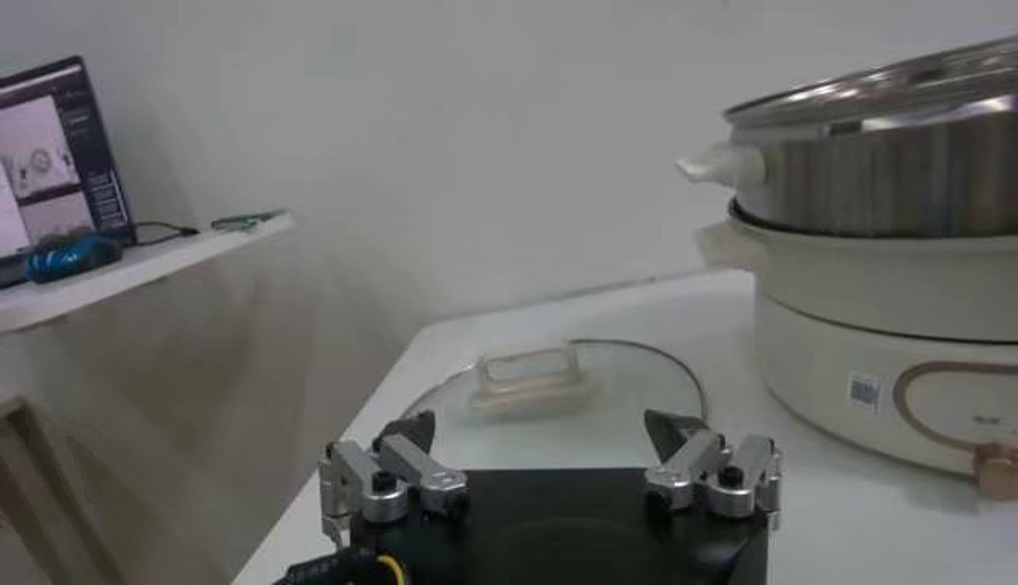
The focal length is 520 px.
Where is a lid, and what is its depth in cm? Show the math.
Location: (538, 409)
Opposite edges: (412, 406), (703, 402)
Apparent size = √((703 − 412)² + (406 − 402)²) = 291 px
Real size ≈ 28.3 cm
Distance from the camera = focal length × real size / apparent size = 520 × 28.3 / 291 = 50.6 cm
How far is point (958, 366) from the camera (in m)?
0.270
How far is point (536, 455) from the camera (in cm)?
41.4
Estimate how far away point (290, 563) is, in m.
0.362
